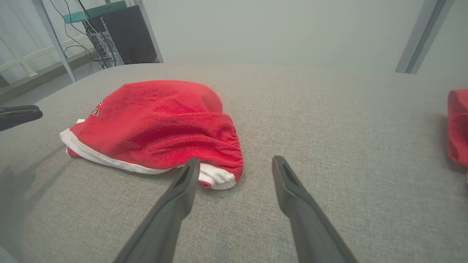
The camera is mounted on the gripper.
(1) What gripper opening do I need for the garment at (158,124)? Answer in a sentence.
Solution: Edge to edge, the garment at (158,124) spans 0.097 metres.
